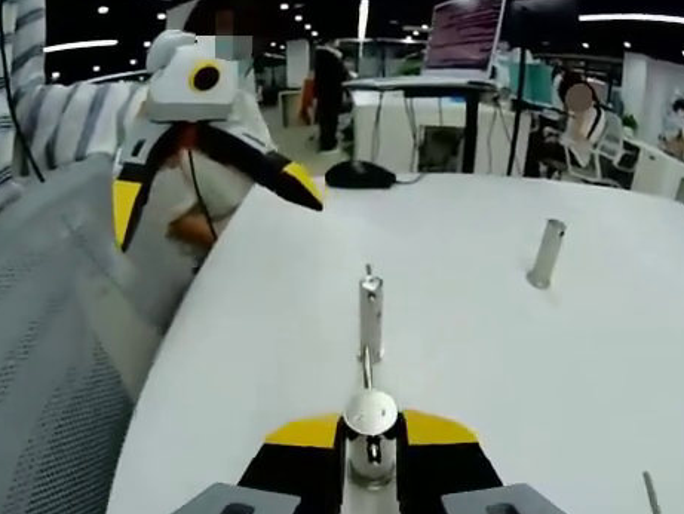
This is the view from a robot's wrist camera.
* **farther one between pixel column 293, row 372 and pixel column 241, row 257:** pixel column 241, row 257
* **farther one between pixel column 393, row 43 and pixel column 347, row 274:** pixel column 393, row 43
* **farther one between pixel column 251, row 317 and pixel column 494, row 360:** pixel column 251, row 317
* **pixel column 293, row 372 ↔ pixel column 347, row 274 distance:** 11.6 centimetres
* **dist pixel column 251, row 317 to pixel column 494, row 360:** 19.0 centimetres
